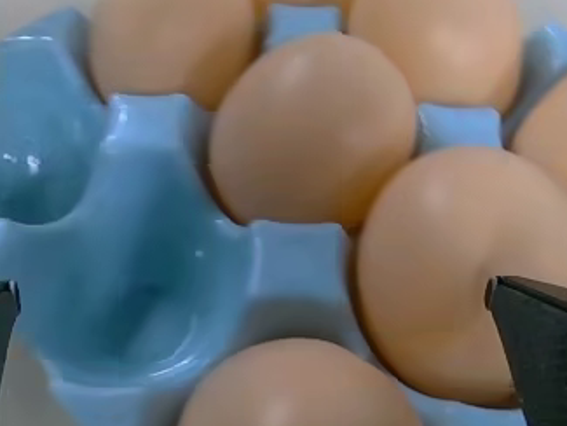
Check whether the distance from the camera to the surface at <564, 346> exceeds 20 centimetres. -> no
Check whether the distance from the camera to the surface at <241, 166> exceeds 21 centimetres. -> no
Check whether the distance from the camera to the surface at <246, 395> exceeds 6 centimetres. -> yes
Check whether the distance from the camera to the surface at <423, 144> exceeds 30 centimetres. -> no
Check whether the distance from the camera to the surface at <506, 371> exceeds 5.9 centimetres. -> yes
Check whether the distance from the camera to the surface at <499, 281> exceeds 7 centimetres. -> yes
